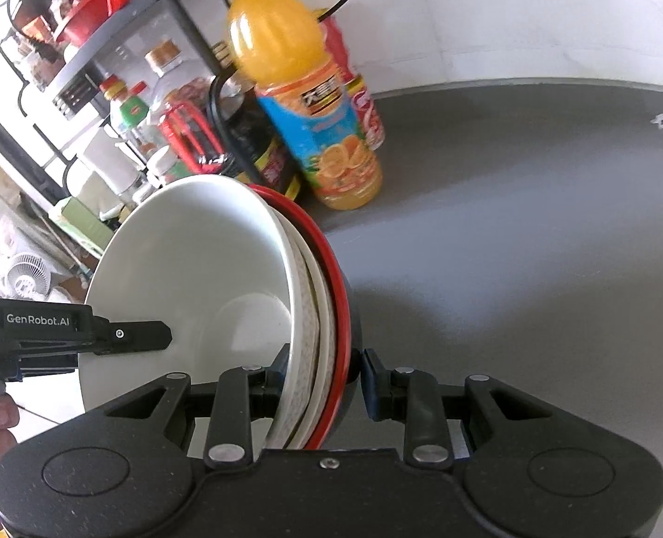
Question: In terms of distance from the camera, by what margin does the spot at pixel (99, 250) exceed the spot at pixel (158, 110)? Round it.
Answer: 21 centimetres

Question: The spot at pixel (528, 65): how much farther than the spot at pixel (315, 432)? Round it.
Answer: 23 centimetres

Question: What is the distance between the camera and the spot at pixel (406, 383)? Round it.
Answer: 9 centimetres

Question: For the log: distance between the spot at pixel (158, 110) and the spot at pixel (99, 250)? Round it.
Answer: 34 centimetres

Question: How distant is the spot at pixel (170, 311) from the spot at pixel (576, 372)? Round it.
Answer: 30 centimetres

